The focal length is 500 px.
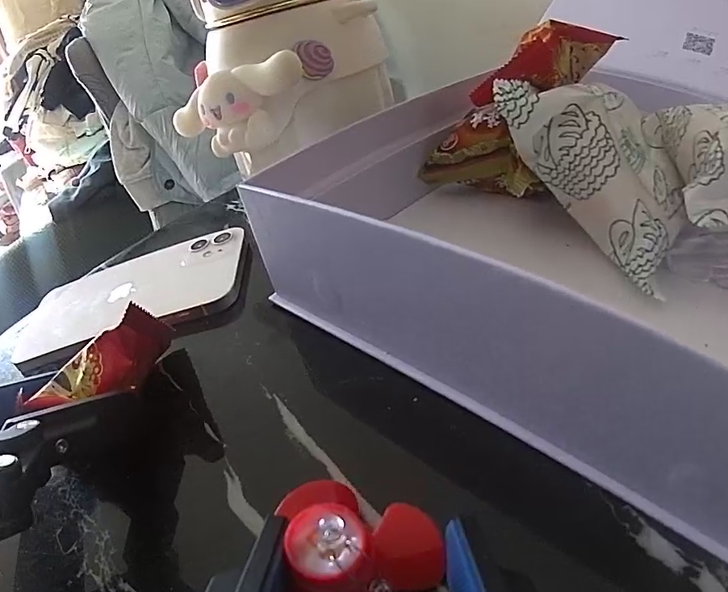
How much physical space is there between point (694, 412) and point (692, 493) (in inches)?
1.10

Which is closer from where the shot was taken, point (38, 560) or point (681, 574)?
point (681, 574)

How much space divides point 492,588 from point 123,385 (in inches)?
5.80

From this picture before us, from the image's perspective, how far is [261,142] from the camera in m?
0.233

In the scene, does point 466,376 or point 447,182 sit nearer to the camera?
point 466,376

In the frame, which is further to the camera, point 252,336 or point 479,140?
point 479,140

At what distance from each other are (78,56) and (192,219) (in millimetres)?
605

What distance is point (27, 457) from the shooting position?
0.112 metres

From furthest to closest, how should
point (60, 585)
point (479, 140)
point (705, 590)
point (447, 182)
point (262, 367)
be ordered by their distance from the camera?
point (447, 182)
point (479, 140)
point (262, 367)
point (60, 585)
point (705, 590)

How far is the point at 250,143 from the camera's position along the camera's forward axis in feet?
0.767

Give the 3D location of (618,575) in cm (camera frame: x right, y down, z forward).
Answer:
(6.8, 6.9, 10.2)

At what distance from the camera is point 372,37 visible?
235 mm

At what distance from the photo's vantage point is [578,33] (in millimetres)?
196

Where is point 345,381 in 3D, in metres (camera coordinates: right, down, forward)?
(-0.007, 0.031, 0.176)

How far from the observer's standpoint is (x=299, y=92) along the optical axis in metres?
0.222

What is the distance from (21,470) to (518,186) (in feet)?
0.683

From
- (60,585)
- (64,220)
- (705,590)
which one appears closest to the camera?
(705,590)

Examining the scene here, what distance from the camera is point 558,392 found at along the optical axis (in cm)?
12.1

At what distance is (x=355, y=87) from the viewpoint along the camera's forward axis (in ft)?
0.785

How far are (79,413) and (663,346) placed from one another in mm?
168

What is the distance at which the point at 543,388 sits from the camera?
125 mm

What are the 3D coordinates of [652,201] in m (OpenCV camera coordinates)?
(0.113, -0.043, 0.172)

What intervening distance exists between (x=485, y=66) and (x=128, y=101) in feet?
1.807
